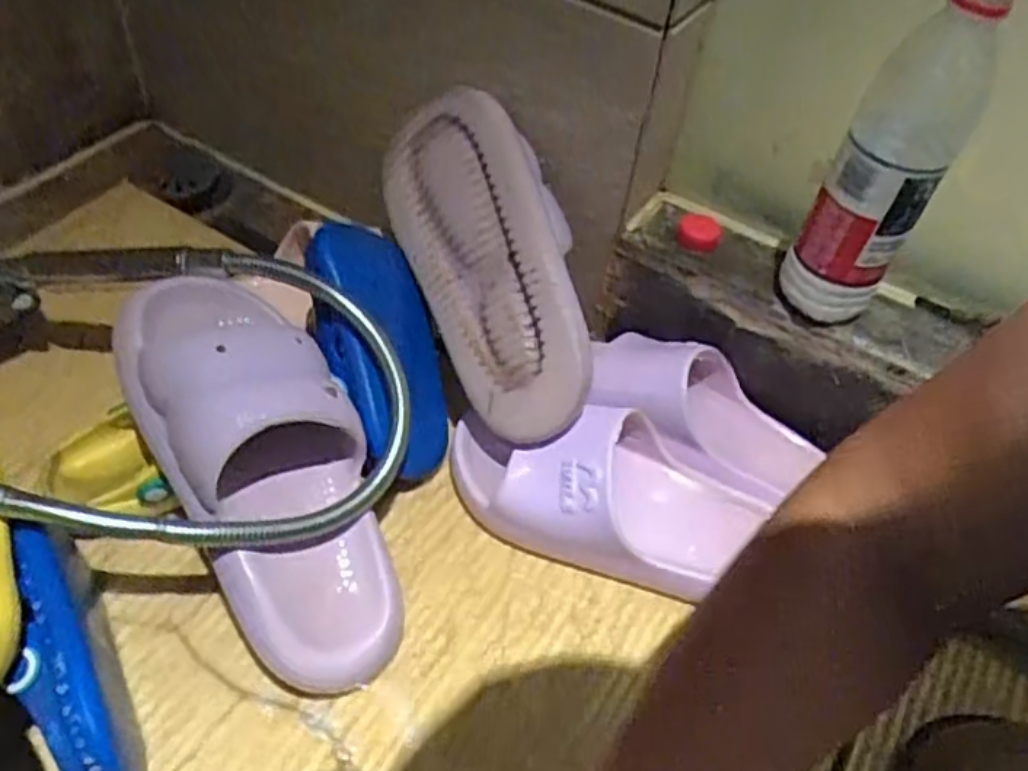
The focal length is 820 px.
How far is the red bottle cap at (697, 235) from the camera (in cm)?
60.2
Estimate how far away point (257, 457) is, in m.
0.433
